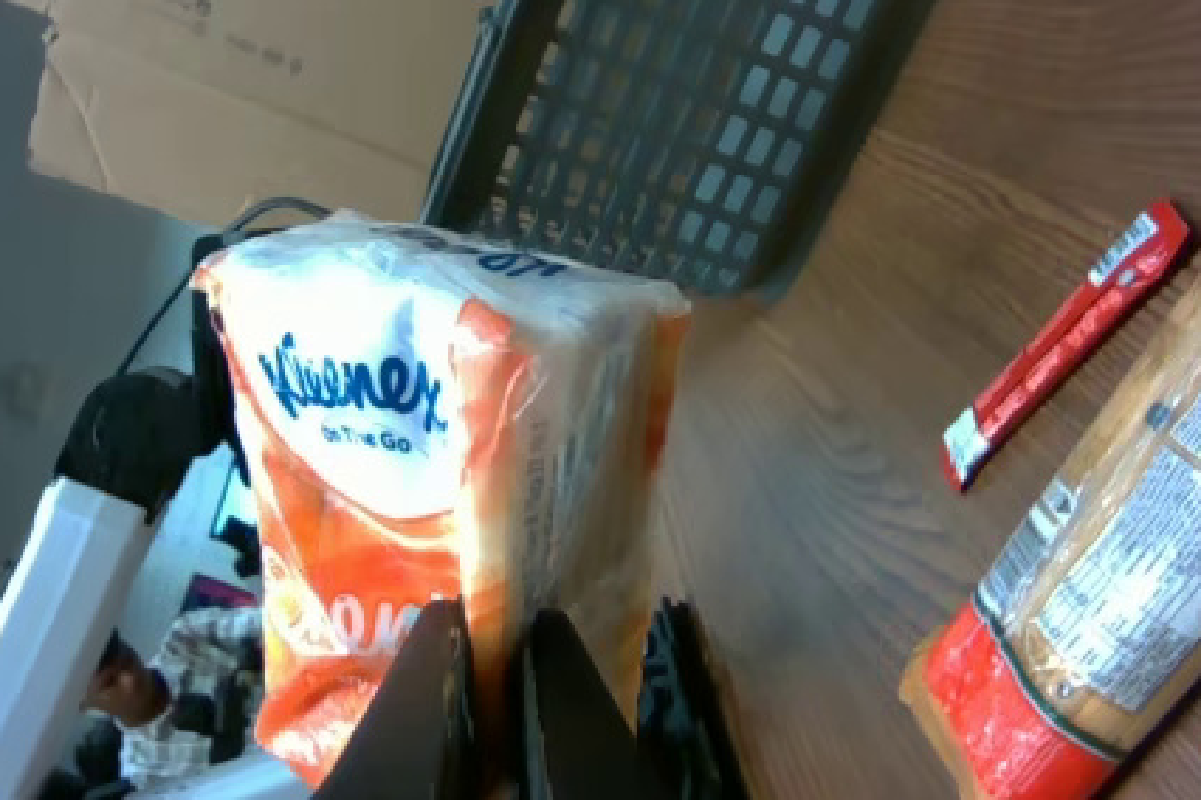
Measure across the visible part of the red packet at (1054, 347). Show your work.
True span ≈ 15.4 cm
Endpoints: (942, 466), (1178, 217)
Span in the image = √((1178 − 942)² + (466 − 217)²) = 343 px
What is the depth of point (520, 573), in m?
0.09
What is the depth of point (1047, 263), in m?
0.44
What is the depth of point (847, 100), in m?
0.64
